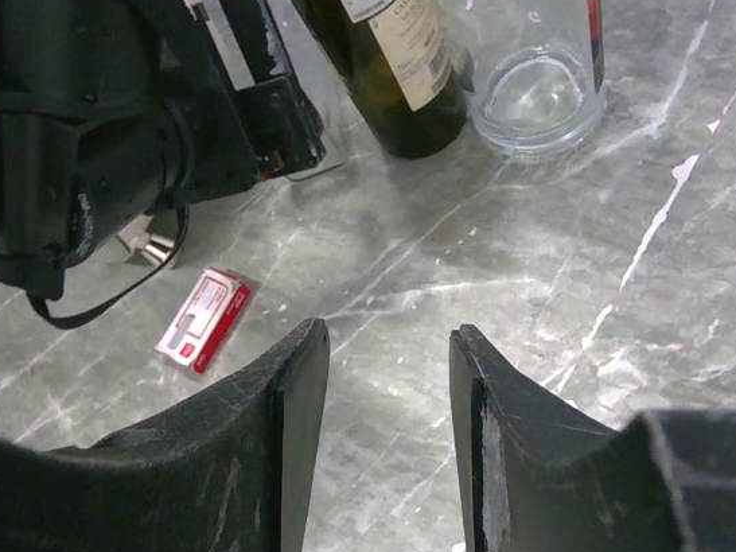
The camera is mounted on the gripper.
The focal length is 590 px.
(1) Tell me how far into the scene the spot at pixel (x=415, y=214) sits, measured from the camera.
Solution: Approx. 41.0 centimetres.
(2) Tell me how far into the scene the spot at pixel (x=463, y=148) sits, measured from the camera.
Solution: Approx. 41.7 centimetres.
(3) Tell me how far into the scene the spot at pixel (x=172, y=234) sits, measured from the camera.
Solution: Approx. 49.5 centimetres.
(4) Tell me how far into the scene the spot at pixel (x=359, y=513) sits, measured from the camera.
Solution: Approx. 33.9 centimetres.
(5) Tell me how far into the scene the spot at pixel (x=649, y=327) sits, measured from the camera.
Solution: Approx. 31.7 centimetres.
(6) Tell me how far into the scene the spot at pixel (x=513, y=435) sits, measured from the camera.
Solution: Approx. 7.5 centimetres.
